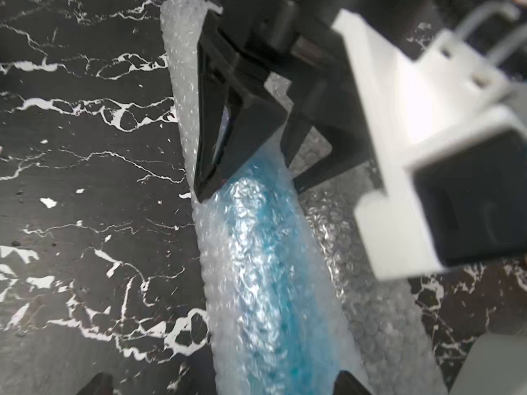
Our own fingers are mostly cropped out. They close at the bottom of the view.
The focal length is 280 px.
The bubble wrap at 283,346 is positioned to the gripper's right.
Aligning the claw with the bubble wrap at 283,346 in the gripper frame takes 2.9 centimetres right and 2.4 centimetres down.
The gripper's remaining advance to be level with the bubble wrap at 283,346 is 3.8 centimetres.
